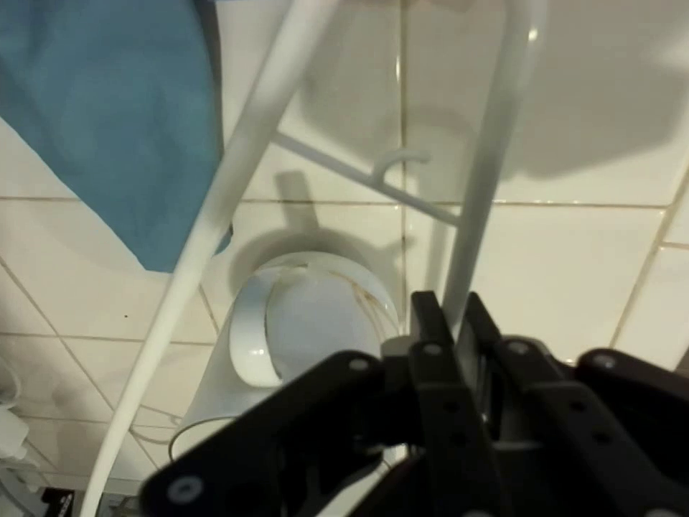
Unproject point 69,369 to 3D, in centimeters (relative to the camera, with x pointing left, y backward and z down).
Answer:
(19.0, -36.9, 7.7)

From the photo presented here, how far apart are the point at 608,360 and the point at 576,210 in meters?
0.115

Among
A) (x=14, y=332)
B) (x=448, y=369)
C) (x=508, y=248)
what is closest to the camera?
(x=448, y=369)

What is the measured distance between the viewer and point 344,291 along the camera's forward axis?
0.213 meters

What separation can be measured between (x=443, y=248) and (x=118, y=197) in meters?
0.147

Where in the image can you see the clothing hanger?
(199, 237)

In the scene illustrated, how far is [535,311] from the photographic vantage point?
0.265m

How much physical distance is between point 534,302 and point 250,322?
0.479 feet

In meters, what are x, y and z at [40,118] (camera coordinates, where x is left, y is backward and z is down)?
(0.115, -0.203, -0.053)

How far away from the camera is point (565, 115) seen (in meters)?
0.192

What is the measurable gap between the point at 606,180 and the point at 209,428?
179 millimetres

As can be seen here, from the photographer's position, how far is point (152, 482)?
8.6 cm

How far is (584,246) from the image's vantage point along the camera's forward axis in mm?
232

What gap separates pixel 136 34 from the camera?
169 mm

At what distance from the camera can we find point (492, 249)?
0.242 m

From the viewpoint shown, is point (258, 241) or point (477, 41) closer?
point (477, 41)

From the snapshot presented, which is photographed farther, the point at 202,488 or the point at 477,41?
the point at 477,41

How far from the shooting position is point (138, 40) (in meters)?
0.171
